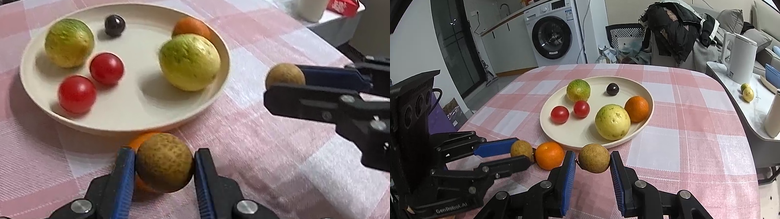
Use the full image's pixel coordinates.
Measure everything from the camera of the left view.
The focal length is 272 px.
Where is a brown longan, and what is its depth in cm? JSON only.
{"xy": [164, 167], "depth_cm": 12.1}
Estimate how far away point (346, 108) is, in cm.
10.6
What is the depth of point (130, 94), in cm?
24.5
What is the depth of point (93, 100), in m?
0.22
